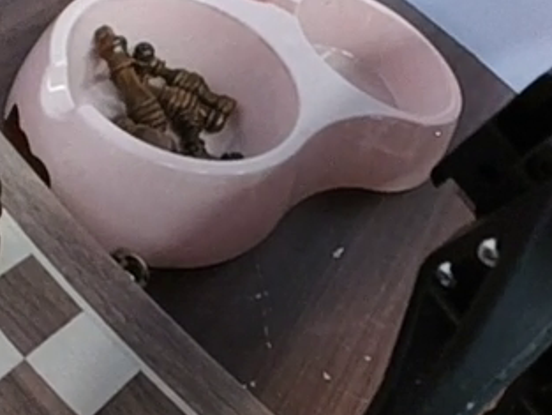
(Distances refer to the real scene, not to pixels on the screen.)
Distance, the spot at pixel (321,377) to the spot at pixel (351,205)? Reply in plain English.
About 11.9cm, straight-line.
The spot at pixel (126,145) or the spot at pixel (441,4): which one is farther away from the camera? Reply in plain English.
It would be the spot at pixel (441,4).
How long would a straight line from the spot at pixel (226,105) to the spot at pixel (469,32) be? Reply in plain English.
About 41.1cm apart.
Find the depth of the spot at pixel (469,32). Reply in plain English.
Roughly 63.3cm.
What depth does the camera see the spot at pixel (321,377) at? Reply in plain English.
Maybe 26.8cm.
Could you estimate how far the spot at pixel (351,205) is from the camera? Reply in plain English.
Close to 35.3cm.
